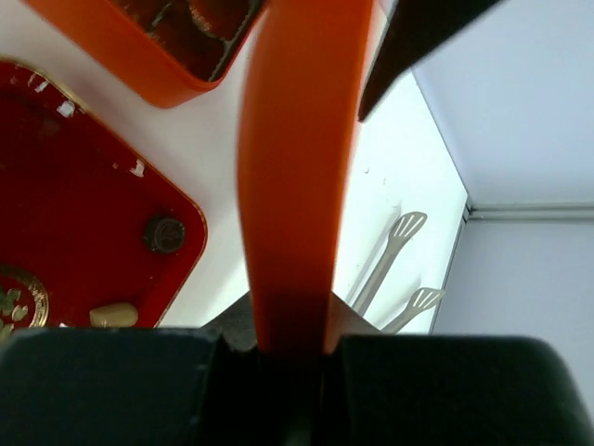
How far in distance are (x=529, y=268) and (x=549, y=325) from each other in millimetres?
112

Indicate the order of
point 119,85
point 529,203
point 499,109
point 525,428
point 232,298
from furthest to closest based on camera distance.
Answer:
point 529,203 → point 499,109 → point 232,298 → point 119,85 → point 525,428

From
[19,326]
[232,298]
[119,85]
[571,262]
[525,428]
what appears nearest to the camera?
[525,428]

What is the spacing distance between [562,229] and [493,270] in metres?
0.143

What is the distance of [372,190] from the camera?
464 mm

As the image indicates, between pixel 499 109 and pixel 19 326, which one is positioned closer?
pixel 19 326

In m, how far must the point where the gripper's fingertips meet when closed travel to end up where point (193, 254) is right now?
0.136

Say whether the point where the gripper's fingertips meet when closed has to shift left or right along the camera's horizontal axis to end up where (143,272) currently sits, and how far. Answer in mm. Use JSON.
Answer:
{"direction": "left", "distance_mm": 106}

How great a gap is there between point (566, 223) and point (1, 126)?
0.813 meters

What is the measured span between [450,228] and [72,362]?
0.688m

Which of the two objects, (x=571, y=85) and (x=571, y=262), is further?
(x=571, y=262)

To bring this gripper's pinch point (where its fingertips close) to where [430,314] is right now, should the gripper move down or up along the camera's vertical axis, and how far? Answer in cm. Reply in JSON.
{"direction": "down", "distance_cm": 13.4}

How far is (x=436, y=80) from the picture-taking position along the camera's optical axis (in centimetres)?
57.8

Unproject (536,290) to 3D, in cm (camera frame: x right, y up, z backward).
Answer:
(41.9, -11.9, -63.2)

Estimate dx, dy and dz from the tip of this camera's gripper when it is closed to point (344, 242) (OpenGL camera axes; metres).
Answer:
(0.057, -0.005, -0.274)

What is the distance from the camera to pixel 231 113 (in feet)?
1.006

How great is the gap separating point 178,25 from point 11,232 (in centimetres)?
15.7

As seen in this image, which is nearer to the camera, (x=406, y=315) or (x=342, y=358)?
(x=342, y=358)

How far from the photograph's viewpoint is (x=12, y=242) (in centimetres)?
20.1

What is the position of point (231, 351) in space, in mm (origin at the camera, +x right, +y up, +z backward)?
(-8, -15, -41)

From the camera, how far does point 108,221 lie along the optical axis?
23.7 centimetres

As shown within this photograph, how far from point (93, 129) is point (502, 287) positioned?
698 mm

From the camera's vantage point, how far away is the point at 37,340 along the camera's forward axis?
34mm

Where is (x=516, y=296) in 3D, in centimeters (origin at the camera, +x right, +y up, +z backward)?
(39.1, -13.3, -64.6)

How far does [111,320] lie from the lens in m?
0.230

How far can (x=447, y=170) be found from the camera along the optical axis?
0.647m

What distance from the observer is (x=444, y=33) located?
7.5 cm
